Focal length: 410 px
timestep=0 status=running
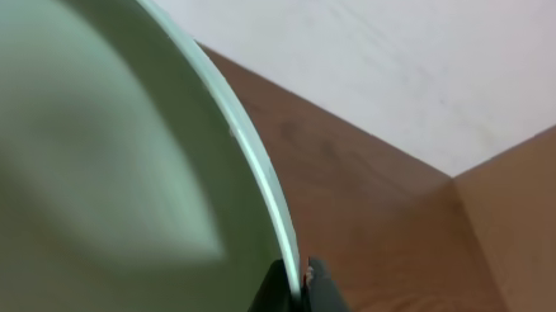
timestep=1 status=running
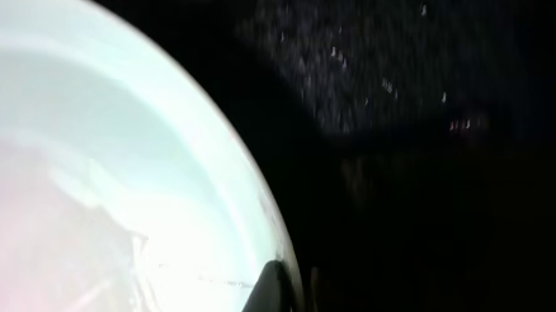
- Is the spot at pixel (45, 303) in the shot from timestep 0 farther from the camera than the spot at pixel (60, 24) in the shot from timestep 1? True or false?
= True.
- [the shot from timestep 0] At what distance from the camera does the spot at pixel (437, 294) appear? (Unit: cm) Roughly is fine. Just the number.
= 64
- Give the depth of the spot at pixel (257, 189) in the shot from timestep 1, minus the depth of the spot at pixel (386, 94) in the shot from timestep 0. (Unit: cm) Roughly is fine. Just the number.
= -54
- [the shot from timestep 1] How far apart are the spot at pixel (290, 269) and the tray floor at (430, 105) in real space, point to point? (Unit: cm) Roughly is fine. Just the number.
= 5
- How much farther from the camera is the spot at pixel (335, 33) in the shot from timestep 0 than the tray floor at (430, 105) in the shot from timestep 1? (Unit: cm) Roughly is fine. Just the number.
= 43
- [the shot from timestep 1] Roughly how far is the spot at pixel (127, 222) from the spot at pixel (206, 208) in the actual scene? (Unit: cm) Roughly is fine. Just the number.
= 2
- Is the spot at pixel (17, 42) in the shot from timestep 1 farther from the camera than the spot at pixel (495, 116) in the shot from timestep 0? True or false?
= False.
